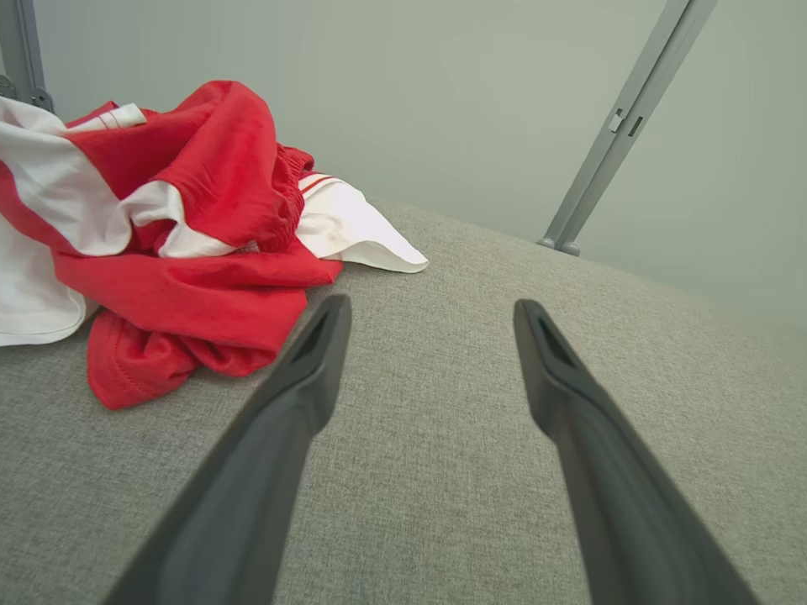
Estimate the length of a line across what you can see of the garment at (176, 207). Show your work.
Actual span ≈ 16.9 cm
Endpoints: (50, 334), (269, 116)
Span in the image = √((269 - 50)² + (334 - 116)²) = 309 px
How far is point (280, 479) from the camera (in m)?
0.066
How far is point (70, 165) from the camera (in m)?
0.171
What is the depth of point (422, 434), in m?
0.217
